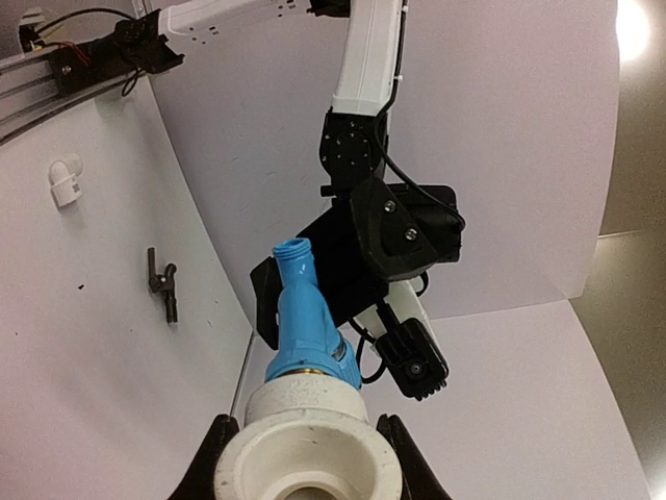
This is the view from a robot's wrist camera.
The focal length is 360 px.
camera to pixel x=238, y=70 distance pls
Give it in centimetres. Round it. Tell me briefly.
Its depth is about 60 cm.
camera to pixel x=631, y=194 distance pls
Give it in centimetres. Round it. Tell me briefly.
Its depth is about 104 cm.
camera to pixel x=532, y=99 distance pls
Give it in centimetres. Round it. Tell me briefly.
Its depth is about 59 cm.
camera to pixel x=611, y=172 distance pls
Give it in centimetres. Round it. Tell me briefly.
Its depth is about 64 cm.
